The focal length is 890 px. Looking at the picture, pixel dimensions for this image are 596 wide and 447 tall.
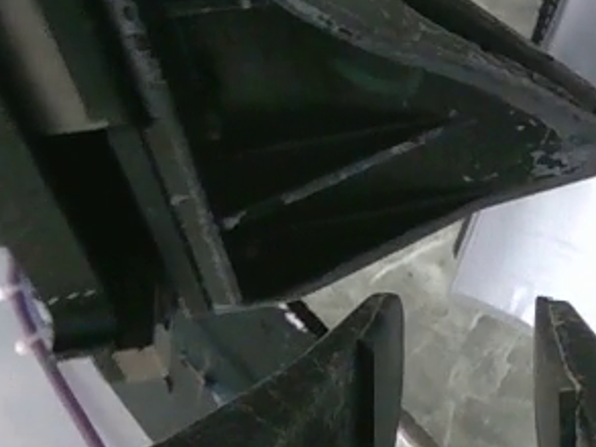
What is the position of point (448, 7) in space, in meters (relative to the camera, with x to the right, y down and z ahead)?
(0.026, -0.038, 0.152)

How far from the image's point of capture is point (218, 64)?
0.142 m

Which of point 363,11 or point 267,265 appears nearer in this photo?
point 363,11

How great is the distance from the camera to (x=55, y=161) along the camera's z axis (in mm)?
135

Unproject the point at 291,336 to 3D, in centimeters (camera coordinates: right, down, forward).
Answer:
(-0.1, 4.1, 32.8)

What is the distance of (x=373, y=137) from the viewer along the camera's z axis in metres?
0.155

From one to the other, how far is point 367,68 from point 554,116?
38 millimetres

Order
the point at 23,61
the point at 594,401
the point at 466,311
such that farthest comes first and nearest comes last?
1. the point at 466,311
2. the point at 23,61
3. the point at 594,401

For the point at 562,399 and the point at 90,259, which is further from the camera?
the point at 90,259

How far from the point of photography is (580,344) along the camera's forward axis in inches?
4.38

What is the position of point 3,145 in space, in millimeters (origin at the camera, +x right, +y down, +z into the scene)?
(-37, -10, 124)

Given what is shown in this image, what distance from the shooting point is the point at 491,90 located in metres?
0.149

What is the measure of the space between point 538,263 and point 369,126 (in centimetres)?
8.4

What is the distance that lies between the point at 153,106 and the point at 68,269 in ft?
0.096

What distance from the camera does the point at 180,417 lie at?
1.307ft

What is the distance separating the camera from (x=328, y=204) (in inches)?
6.50

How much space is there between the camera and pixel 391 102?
0.151 meters

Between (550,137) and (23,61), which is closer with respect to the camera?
(23,61)

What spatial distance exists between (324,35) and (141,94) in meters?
0.029

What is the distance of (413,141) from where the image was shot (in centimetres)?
15.5

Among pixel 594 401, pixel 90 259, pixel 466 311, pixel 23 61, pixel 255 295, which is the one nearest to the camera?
pixel 594 401

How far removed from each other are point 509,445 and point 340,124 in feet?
0.451

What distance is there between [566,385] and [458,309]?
16.2 centimetres
